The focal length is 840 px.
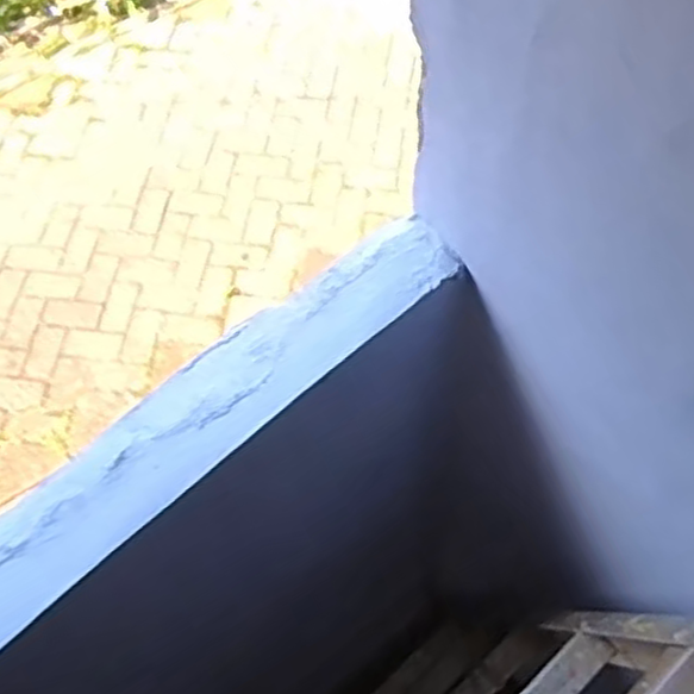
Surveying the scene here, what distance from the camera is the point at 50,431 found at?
2776mm

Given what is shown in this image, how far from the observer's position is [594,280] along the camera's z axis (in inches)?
31.61

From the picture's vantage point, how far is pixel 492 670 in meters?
1.435

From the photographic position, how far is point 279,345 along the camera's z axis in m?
0.995

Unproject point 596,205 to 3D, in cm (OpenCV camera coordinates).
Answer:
(22.1, -12.5, 73.0)

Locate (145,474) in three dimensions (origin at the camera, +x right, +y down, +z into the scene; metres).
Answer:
(-0.225, 0.143, 0.969)

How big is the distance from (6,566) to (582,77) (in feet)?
2.535

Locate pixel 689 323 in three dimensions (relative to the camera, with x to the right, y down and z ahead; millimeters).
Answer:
(302, -21, 726)

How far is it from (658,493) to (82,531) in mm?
657

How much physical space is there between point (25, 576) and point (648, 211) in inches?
29.82

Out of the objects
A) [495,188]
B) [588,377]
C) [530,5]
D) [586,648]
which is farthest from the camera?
[586,648]

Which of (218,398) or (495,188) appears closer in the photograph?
(495,188)

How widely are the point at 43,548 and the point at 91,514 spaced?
2.34 inches

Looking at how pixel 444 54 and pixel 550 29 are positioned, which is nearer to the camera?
pixel 550 29

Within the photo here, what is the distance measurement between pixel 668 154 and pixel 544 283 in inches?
11.01

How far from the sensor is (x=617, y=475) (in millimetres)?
1016

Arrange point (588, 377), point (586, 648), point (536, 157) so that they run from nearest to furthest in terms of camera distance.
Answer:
point (536, 157), point (588, 377), point (586, 648)

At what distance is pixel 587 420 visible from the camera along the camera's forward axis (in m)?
1.000

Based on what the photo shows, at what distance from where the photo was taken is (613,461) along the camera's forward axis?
1008 mm

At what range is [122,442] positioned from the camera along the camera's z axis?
979 millimetres

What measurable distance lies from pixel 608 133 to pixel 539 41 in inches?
3.60

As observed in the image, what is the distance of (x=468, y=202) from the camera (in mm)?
904

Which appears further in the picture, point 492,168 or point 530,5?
point 492,168
